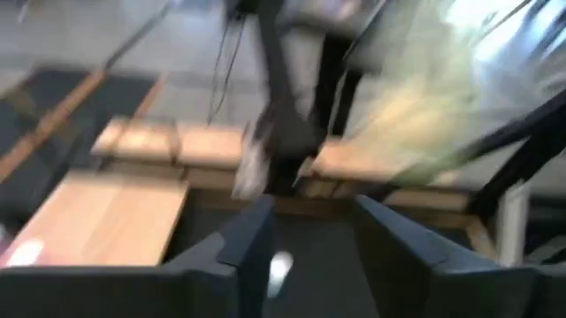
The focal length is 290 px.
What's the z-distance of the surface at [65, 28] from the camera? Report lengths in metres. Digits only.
2.78
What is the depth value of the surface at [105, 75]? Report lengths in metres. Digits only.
2.27
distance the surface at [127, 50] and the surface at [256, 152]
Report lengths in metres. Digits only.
2.65
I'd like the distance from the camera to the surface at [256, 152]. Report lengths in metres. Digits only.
0.57
